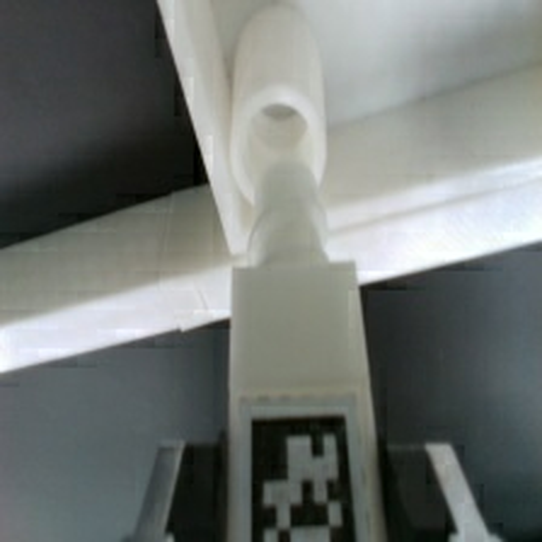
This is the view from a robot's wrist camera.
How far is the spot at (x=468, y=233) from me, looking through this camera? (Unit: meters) 0.144 meters
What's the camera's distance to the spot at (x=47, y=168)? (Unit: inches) 6.9 inches
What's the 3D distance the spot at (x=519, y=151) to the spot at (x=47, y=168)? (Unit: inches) 7.5 inches
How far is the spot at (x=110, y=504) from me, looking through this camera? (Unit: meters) 0.371 meters
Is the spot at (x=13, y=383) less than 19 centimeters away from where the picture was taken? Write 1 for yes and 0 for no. 0
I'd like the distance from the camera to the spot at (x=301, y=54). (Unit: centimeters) 12.8 centimeters
